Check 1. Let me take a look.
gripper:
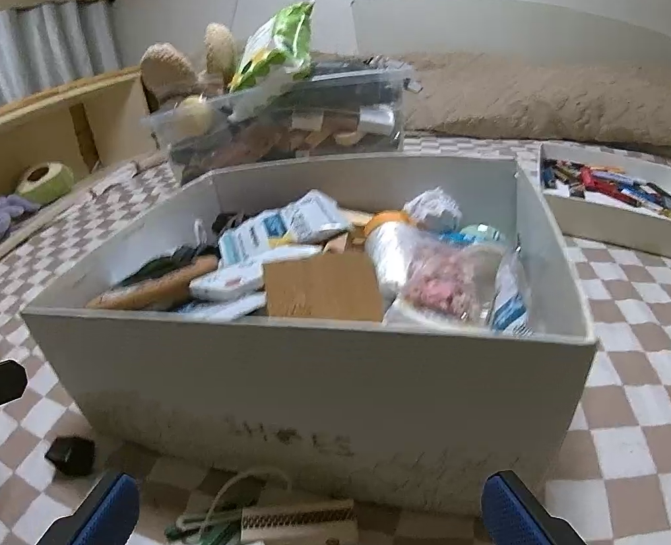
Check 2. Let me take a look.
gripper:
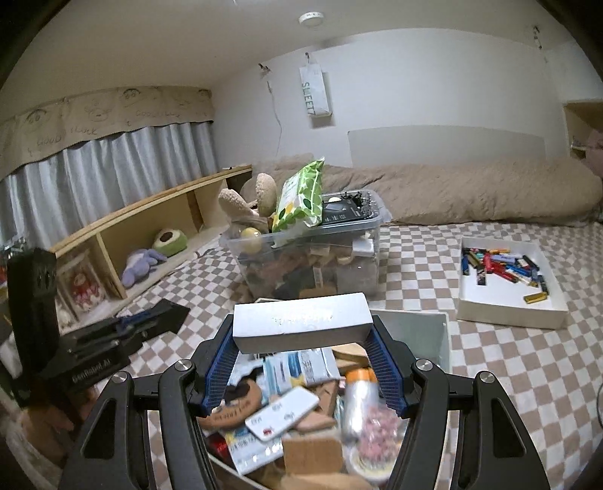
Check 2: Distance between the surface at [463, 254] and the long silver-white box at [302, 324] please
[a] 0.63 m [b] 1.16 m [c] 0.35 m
a
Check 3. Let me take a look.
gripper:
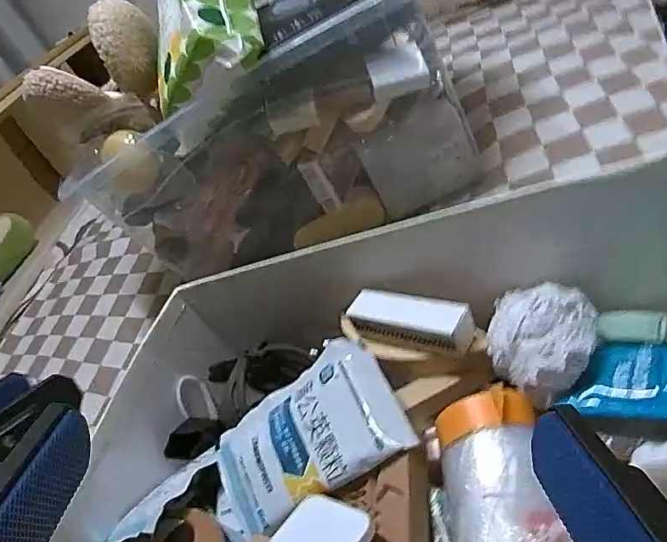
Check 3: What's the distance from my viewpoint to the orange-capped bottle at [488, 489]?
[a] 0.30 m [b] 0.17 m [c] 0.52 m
b
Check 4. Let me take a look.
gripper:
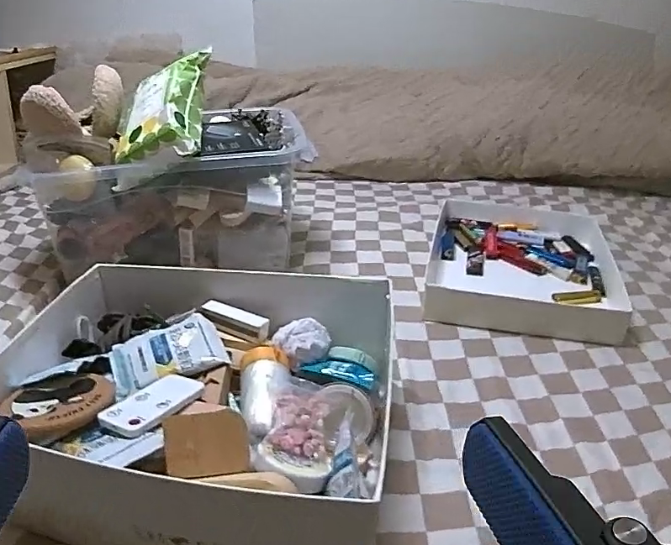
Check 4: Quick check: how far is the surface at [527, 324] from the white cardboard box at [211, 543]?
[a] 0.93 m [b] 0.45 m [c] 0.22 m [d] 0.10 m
b
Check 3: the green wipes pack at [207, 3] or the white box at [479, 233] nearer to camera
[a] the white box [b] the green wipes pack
a
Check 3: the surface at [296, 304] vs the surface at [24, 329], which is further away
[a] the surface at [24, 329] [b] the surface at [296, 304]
a
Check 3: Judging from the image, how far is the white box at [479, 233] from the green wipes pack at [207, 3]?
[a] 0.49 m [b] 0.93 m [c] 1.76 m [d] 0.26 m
d
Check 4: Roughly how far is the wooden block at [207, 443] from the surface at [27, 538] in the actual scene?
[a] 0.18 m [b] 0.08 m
a
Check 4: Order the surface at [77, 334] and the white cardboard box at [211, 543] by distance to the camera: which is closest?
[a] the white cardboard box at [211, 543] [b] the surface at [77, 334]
a
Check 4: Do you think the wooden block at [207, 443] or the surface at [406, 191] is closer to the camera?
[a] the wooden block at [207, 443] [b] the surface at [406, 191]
a
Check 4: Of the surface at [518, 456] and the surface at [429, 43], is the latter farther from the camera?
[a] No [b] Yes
b
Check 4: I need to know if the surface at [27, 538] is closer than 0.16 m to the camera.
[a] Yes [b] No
b
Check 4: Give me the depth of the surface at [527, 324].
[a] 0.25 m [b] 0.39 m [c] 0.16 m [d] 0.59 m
d
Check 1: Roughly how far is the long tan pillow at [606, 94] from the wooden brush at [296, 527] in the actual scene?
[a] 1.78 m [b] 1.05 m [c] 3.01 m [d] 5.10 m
b
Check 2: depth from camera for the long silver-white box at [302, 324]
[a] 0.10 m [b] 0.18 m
a
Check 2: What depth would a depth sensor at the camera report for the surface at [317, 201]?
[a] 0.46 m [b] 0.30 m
a
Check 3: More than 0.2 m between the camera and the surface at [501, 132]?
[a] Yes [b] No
a
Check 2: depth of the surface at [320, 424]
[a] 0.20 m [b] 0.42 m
a
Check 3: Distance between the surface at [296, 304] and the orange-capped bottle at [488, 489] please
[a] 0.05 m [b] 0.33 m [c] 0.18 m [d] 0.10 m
c
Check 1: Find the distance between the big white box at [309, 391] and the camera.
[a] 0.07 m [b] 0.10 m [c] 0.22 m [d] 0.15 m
d
